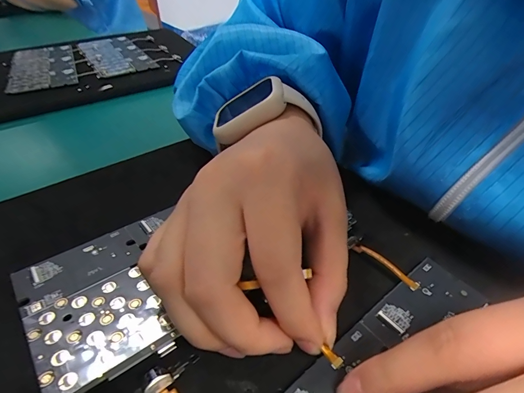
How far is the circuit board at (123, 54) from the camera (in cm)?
50.9
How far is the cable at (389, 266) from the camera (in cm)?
16.9
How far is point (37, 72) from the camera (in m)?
0.464
